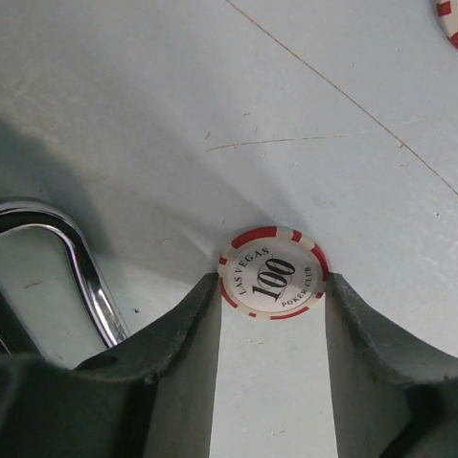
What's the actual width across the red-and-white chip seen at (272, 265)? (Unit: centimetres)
3.9 cm

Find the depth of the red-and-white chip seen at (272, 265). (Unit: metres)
0.145 m

